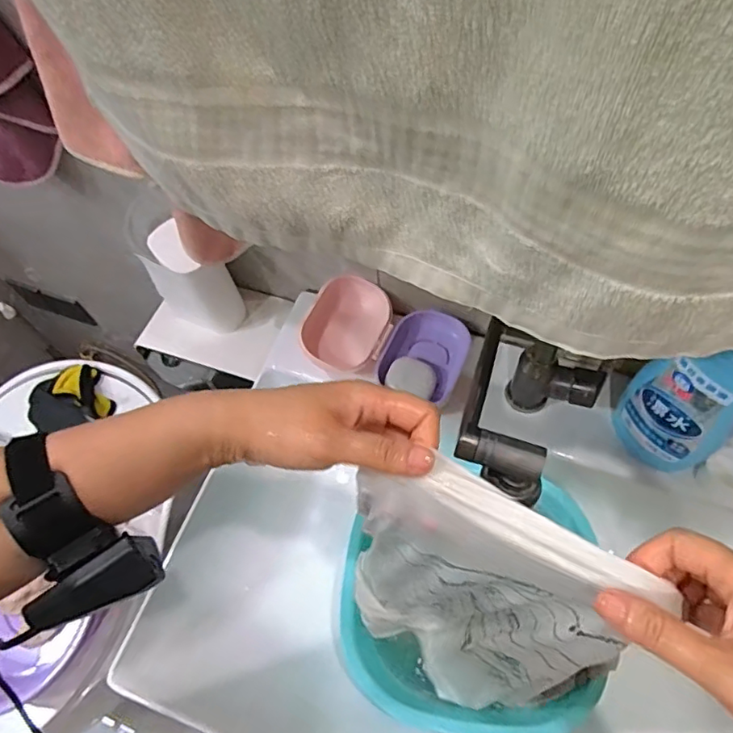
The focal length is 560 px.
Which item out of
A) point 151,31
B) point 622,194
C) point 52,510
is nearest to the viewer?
point 622,194

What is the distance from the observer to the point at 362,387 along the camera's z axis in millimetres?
341

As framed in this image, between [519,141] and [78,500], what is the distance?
292 mm

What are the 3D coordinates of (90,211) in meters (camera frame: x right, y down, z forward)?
(-0.587, -0.330, 1.191)

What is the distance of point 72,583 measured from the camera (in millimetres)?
311

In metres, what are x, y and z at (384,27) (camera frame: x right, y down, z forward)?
(0.008, -0.149, 0.245)

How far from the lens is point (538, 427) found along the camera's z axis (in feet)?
2.12

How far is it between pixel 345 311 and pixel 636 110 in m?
0.51

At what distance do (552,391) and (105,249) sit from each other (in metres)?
1.07

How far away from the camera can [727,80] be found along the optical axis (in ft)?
0.60

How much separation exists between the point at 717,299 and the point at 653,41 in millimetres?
131

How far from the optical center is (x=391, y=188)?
0.33 m

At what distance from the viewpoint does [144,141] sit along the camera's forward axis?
32.6cm

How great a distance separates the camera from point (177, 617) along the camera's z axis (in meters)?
0.62

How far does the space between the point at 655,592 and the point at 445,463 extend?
0.13 meters

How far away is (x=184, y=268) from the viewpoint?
66.5 cm

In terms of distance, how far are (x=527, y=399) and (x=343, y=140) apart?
427 millimetres

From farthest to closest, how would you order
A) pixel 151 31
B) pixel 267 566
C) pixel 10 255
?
pixel 10 255 → pixel 267 566 → pixel 151 31

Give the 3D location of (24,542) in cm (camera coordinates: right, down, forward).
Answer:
(-18.4, 9.5, 30.2)

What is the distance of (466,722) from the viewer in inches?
22.20

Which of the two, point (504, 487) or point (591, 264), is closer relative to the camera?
point (591, 264)

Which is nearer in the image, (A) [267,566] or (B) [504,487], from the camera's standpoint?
(B) [504,487]

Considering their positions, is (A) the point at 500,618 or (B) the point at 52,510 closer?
(B) the point at 52,510
